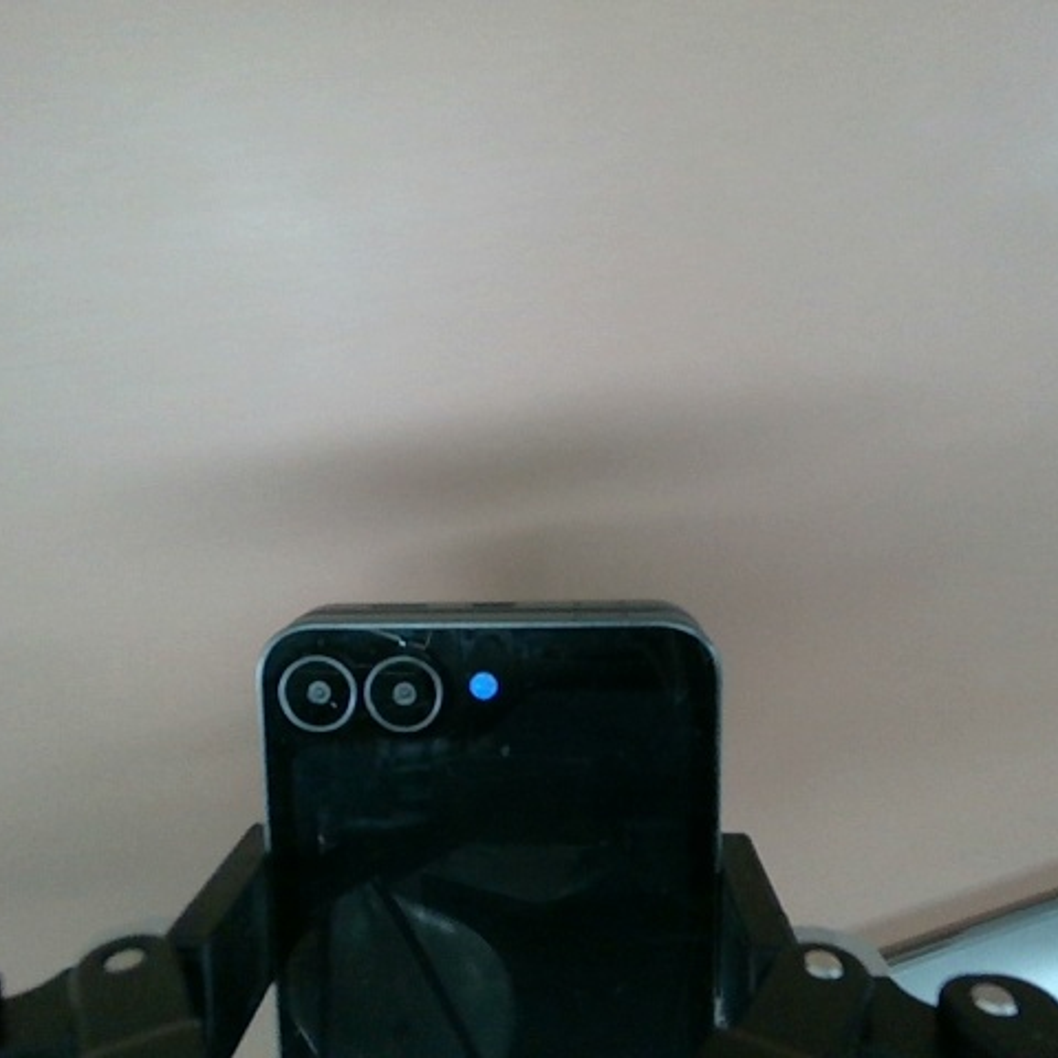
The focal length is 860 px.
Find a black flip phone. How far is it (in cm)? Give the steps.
Pixel: (494, 772)
Opposite edges: (267, 830), (717, 830)
Apparent size = 717 - 267 = 450 px
Real size ≈ 7.9 cm
Depth = focal length · real size / apparent size = 860 · 7.9 / 450 = 15.1 cm
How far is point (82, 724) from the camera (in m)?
0.293
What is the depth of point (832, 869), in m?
0.360
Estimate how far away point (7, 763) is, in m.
0.292
